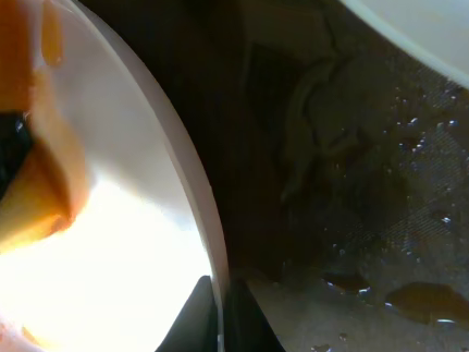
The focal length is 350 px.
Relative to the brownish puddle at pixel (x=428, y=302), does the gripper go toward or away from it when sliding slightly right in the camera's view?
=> toward
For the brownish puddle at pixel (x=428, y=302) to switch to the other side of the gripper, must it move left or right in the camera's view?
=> left
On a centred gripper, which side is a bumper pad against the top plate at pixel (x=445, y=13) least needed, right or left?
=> left
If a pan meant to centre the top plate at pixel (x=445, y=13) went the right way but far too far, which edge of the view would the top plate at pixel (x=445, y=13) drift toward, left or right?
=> left
